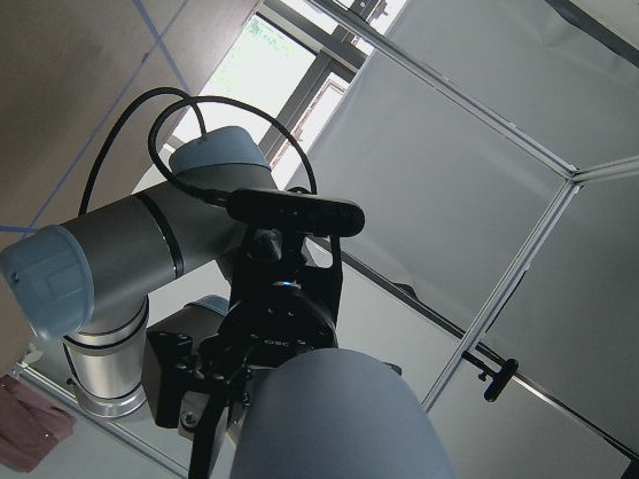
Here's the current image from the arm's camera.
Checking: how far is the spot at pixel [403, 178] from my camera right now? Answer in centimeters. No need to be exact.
It's 267 cm away.
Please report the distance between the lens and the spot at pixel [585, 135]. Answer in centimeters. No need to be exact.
Looks like 281 cm.
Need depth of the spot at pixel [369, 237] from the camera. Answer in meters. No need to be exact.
Roughly 2.67 m from the viewpoint.
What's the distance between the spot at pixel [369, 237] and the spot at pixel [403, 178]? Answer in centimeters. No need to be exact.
It comes to 34 cm.
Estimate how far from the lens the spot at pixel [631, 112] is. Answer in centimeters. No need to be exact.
Depth: 282 cm.
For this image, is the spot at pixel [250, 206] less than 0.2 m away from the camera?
no
